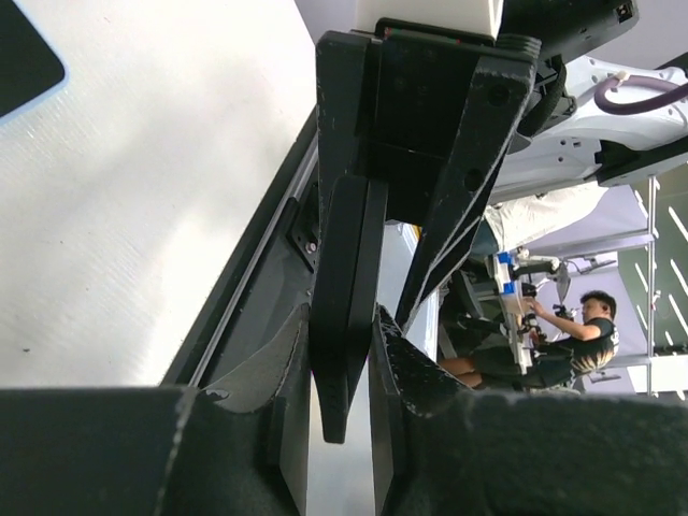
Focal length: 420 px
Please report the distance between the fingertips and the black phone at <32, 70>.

Approximately 10 in.

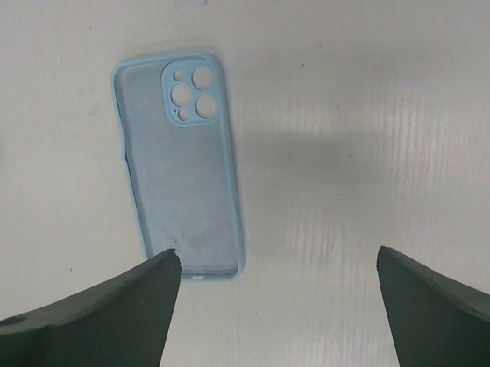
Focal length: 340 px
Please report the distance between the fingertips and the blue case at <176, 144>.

Approximately 6 in.

